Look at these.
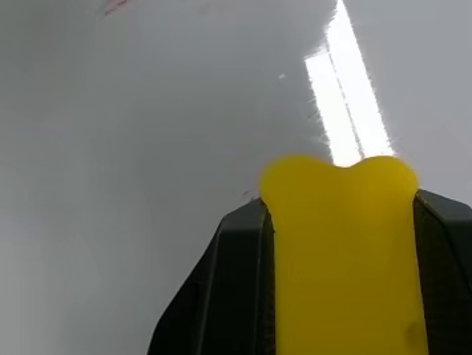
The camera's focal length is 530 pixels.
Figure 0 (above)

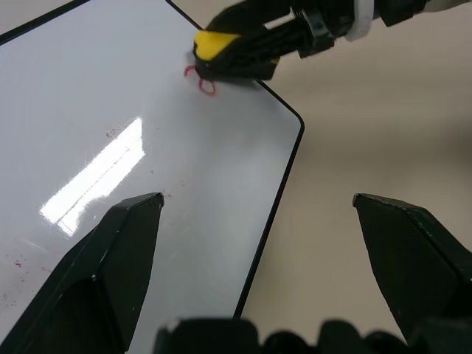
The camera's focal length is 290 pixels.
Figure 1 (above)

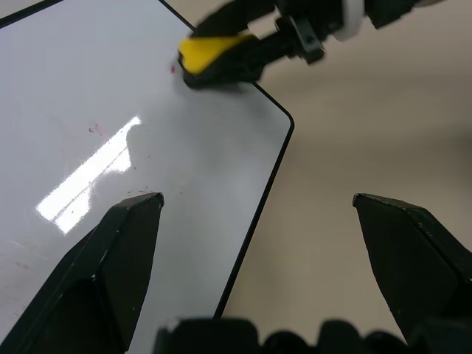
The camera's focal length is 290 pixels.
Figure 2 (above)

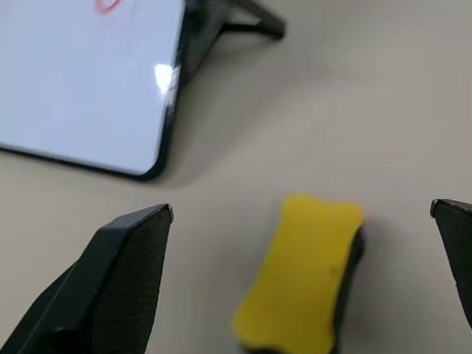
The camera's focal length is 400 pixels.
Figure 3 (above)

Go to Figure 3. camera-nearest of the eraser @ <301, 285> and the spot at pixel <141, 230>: spot at pixel <141, 230>
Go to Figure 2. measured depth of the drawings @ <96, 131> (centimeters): 17
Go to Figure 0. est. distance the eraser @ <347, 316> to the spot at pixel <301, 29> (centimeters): 7
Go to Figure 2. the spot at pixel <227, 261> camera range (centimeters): 18
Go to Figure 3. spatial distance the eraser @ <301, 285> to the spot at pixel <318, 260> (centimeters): 1
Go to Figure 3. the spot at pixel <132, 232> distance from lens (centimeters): 8
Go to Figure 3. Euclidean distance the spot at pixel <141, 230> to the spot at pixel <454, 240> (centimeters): 7
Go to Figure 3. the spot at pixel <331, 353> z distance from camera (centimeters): 13
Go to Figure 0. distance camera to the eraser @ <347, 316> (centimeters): 8
